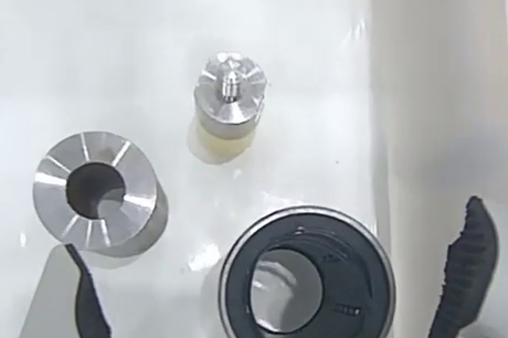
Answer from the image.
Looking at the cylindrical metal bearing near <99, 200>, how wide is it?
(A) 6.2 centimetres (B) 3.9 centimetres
B
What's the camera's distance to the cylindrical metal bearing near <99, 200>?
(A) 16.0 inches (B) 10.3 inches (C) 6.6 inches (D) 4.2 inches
C
